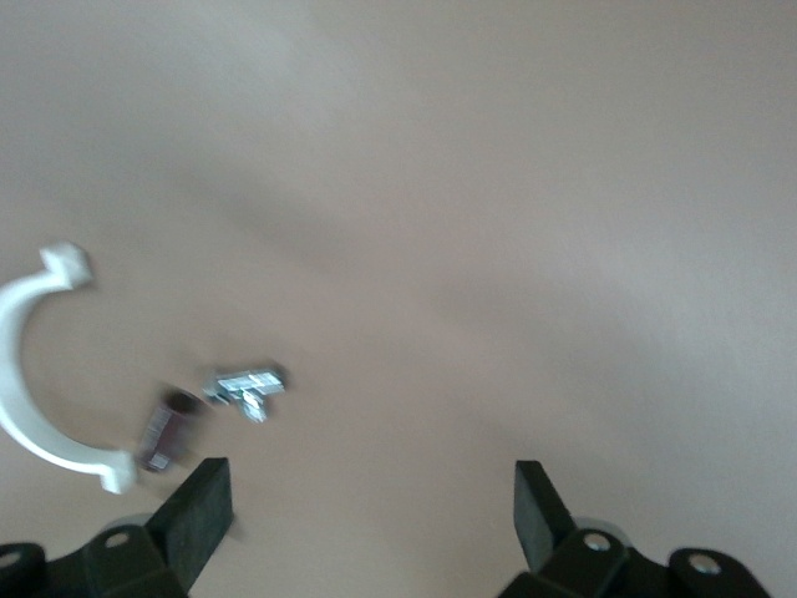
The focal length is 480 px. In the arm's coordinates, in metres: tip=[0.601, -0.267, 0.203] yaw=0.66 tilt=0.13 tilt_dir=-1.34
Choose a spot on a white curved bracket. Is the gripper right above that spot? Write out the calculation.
White curved bracket: at (9, 384)
Spot straight below the gripper: (402, 331)
Offset right in the picture ≈ -0.318 m
Offset up in the picture ≈ -0.041 m
Picture right, in the arm's axes = (cos(yaw), sin(yaw)) = (cos(0.66), sin(0.66)) = (0.790, 0.613)
Picture up, in the arm's axes = (-sin(yaw), cos(yaw)) = (-0.613, 0.790)
Move = offset right · picture right + offset up · picture up = -0.318 · (0.790, 0.613) + (-0.041) · (-0.613, 0.790) = (-0.226, -0.227) m
Goal = tip + move = (0.601, -0.267) + (-0.226, -0.227) = (0.375, -0.494) m
Length of the move = √((-0.226)² + (-0.227)²) = 0.320 m
Lined up (within 0.02 m)? 0.320 ≥ 0.02, so no
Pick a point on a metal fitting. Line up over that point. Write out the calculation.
Metal fitting: at (245, 385)
Spot straight below the gripper: (402, 331)
Offset right in the picture ≈ -0.119 m
Offset up in the picture ≈ -0.038 m
Picture right, in the arm's axes = (cos(yaw), sin(yaw)) = (cos(0.66), sin(0.66)) = (0.790, 0.613)
Picture up, in the arm's axes = (-sin(yaw), cos(yaw)) = (-0.613, 0.790)
Move = offset right · picture right + offset up · picture up = -0.119 · (0.790, 0.613) + (-0.038) · (-0.613, 0.790) = (-0.071, -0.103) m
Goal = tip + move = (0.601, -0.267) + (-0.071, -0.103) = (0.530, -0.370) m
Length of the move = √((-0.071)² + (-0.103)²) = 0.125 m
Already lined up (within 0.02 m)? 0.125 ≥ 0.02, so no
